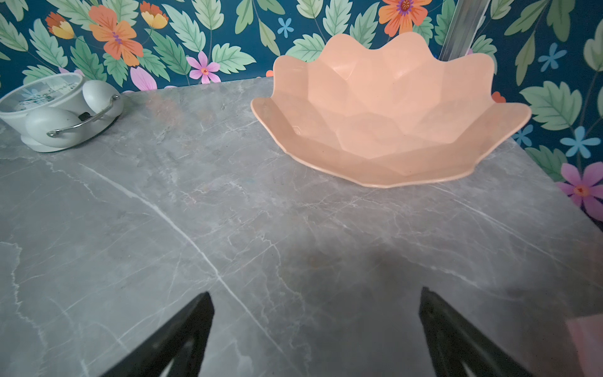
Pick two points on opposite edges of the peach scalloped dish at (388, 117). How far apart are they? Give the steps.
Physical size ≈ 23.1 cm
Edges: (254, 113), (528, 106)
Size in pixels = sqrt((528 - 254)^2 + (113 - 106)^2) = 274 px
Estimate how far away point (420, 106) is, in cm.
26.4
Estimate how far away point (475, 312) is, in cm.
14.7
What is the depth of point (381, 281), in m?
0.16
